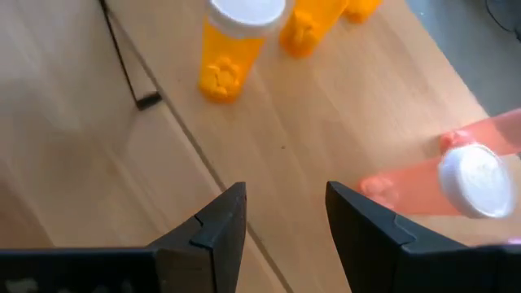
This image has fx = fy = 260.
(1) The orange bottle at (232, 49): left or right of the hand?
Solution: left
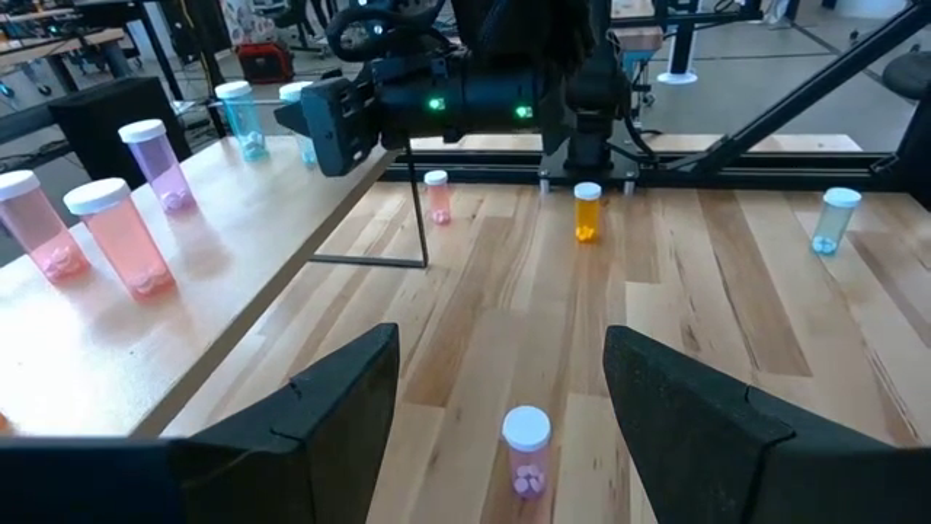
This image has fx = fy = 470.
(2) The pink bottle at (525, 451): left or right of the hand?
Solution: right
